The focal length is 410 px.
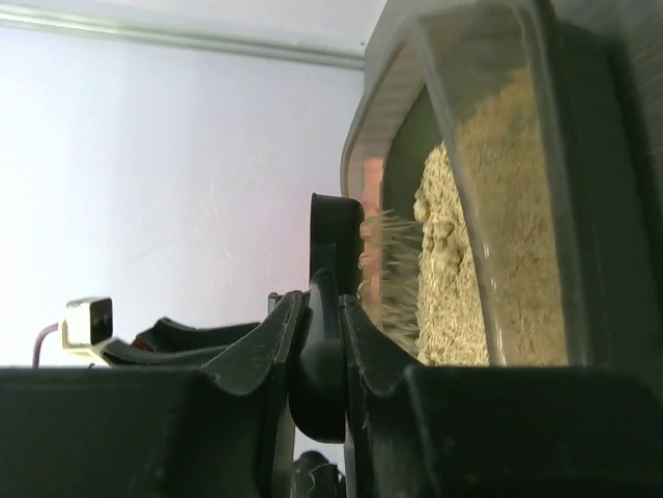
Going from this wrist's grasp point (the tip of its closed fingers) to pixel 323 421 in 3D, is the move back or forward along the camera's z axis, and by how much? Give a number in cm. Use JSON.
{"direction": "back", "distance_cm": 6.1}

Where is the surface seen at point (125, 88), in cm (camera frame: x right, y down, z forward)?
(-39.6, -32.6, 79.8)

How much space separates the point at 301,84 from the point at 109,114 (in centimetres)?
39.1

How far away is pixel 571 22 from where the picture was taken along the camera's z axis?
252mm

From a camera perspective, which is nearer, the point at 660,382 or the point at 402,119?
the point at 660,382

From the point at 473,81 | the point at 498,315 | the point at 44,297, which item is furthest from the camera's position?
the point at 44,297

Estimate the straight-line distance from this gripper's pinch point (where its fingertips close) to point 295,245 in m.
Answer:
0.69

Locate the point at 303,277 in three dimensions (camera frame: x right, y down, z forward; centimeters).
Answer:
(-4.7, 4.9, 83.4)

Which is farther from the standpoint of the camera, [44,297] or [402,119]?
[44,297]

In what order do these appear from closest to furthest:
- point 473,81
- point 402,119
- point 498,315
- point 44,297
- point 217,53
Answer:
point 498,315, point 473,81, point 402,119, point 44,297, point 217,53

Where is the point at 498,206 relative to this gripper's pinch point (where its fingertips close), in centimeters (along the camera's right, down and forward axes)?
(7.8, -3.8, 2.9)

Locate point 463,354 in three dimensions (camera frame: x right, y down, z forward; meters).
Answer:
(0.108, 0.079, 0.319)

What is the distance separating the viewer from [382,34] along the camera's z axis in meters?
0.70

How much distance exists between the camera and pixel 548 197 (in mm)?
175

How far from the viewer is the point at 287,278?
2.715ft

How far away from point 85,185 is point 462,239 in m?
0.72

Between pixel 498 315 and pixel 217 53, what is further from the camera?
pixel 217 53

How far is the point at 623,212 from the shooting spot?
0.19m

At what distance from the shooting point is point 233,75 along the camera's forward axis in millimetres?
840

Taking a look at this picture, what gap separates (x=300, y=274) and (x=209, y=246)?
0.19 meters

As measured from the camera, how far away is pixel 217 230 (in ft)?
2.65

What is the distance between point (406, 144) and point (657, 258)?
0.798 feet

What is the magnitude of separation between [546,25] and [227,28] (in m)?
0.76

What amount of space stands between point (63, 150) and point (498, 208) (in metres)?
0.84

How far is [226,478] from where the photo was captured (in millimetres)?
50

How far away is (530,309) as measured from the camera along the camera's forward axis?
0.548ft

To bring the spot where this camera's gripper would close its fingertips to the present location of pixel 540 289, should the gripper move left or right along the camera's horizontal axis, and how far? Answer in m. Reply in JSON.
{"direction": "right", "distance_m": 0.091}
